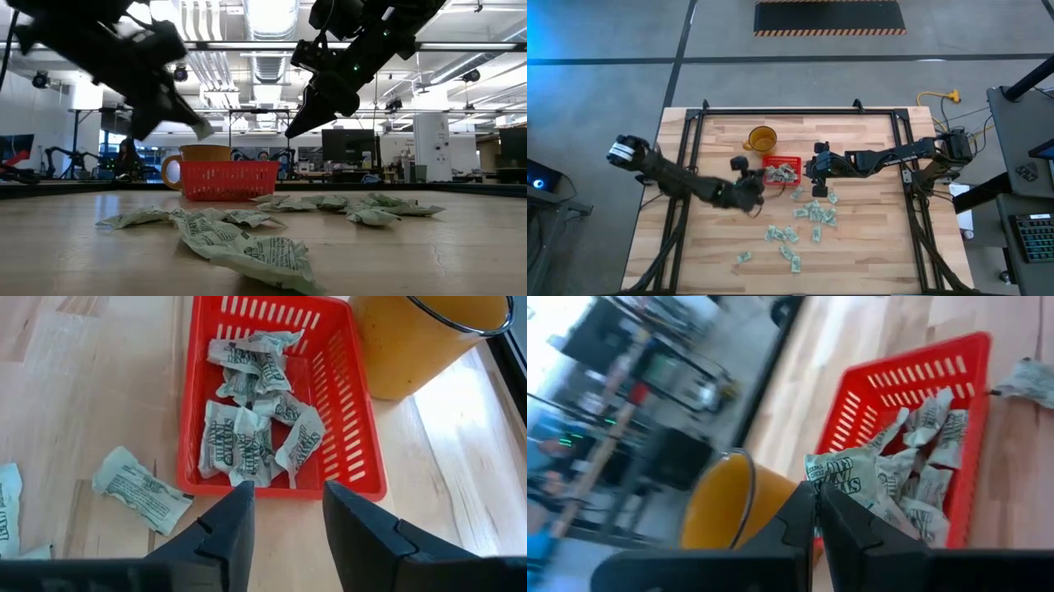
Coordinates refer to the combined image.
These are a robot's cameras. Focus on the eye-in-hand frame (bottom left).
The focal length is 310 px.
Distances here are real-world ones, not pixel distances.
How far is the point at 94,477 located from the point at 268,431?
110mm

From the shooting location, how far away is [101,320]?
0.23 m

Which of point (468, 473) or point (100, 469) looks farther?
point (468, 473)

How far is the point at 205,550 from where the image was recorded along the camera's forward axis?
6.1 centimetres

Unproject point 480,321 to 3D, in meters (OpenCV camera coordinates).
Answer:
(0.162, -0.092, 0.228)

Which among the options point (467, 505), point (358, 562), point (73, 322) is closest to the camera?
point (358, 562)

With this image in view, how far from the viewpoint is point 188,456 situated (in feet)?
0.51

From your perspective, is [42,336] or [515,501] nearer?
[42,336]

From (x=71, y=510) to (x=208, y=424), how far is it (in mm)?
92

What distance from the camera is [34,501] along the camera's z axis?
0.17 metres

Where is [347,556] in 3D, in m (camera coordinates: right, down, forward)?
(0.023, 0.031, 0.084)

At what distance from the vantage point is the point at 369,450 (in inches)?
7.24

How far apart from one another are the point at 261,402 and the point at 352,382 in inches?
2.44

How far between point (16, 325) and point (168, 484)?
154 mm

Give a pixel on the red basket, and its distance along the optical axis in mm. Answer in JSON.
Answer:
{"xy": [345, 389], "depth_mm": 214}

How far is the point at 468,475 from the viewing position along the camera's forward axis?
267 millimetres

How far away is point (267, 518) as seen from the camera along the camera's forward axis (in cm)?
20.4

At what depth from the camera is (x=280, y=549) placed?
19.8 cm
